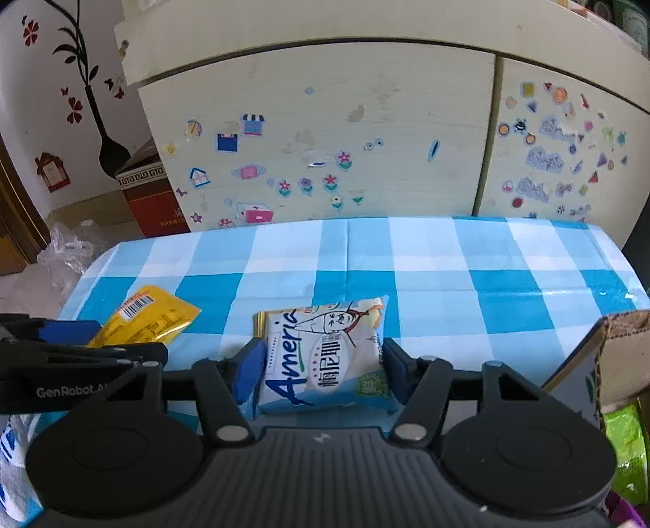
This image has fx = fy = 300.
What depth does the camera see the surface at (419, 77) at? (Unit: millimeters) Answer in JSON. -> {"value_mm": 164}
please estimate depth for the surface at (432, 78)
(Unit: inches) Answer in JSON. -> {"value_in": 6.4}
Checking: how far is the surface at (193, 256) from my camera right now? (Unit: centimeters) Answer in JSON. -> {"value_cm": 24.1}
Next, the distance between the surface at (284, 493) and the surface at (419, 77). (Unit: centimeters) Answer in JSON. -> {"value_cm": 22.0}
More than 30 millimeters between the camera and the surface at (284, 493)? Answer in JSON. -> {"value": true}
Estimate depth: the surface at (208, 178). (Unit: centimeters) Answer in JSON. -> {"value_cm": 22.9}
